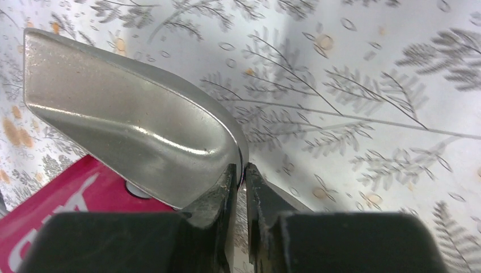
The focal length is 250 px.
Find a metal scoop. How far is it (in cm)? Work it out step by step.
Location: (144, 120)
Edges: (96, 157), (158, 68)
Apparent span = sqrt((158 - 96)^2 + (157 - 68)^2) = 108 px
Physical span: about 6.8 cm
Depth = focal length * physical span / apparent span = 250 * 6.8 / 108 = 15.7 cm
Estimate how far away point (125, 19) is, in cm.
19.8
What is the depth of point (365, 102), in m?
0.138
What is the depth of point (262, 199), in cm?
9.0
